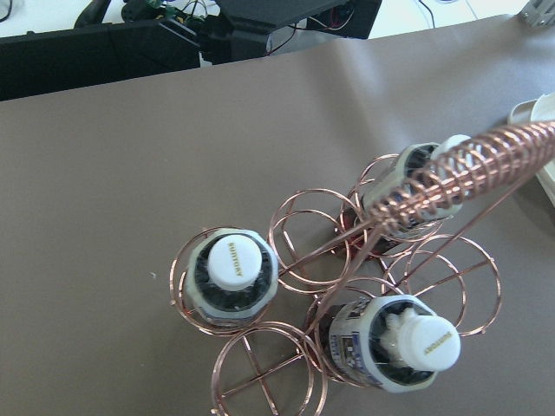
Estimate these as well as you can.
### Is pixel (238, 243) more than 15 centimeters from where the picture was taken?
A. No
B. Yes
B

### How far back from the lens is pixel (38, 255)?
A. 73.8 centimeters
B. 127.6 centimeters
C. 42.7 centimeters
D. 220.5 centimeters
C

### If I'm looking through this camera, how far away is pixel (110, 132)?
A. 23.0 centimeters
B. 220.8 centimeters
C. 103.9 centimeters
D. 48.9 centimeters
D

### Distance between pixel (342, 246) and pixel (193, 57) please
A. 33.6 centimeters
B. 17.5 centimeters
A

